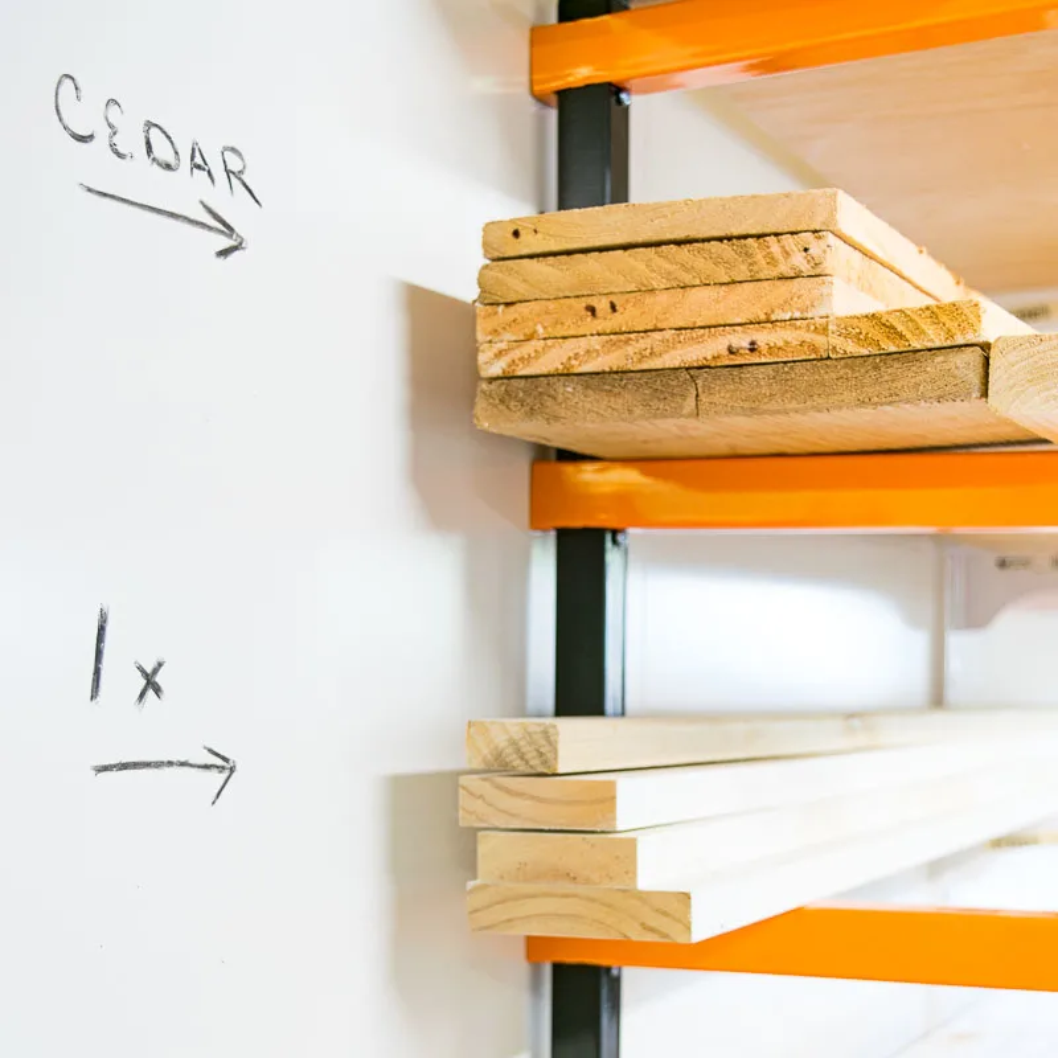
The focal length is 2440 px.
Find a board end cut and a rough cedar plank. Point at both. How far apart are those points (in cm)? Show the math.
Board end cut: at (578, 911), depth ≈ 88.2 cm
Rough cedar plank: at (757, 406), depth ≈ 86.1 cm
Difference in the image plane ≈ 19.2 cm
Depth difference = 88.2 - 86.1 = 2.1 cm
Total distance = √(difference in the image plane² + depth difference²) = √(19.2² + 2.1²) = 19.3 cm
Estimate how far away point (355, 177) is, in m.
0.90
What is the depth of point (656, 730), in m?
0.93
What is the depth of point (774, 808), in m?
0.96
